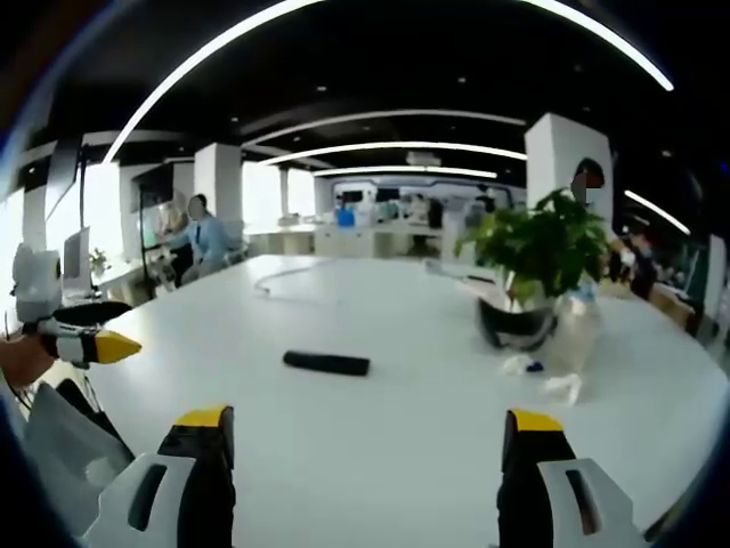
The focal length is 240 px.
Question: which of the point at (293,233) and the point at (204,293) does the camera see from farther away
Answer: point at (293,233)

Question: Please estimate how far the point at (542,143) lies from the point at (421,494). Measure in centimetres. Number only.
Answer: 357.4

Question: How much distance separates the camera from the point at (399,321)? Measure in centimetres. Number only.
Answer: 54.9

